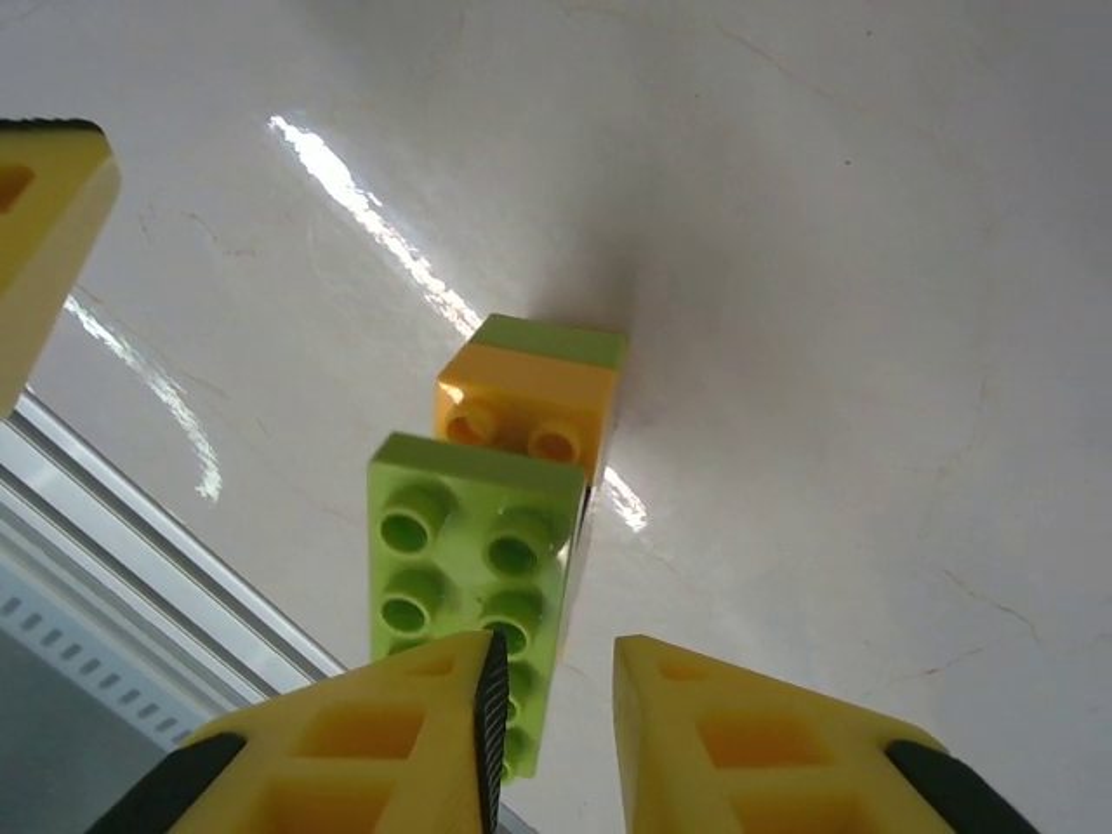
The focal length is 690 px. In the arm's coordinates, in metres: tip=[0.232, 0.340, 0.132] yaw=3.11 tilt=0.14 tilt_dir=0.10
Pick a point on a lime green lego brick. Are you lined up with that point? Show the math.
Lime green lego brick: pixel (565, 343)
Going straight down, the gripper lands at: (575, 588)
Offset right in the image ~ -0.009 m
Offset up in the image ~ 0.020 m
Image right, in the arm's axes = (cos(yaw), sin(yaw)) = (cos(3.11), sin(3.11)) = (-1.000, 0.032)
Image up, in the arm's axes = (-sin(yaw), cos(yaw)) = (-0.032, -1.000)
Move = offset right * image right + offset up * image up = -0.009 * (-1.000, 0.032) + 0.020 * (-0.032, -1.000) = (0.008, -0.020) m
Target = tip + move = (0.232, 0.340) + (0.008, -0.020) = (0.240, 0.320) m
Length of the move = sqrt(0.008**2 + (-0.020)**2) = 0.022 m
Lined up (within 0.02 m)? 0.022 >= 0.02, so no
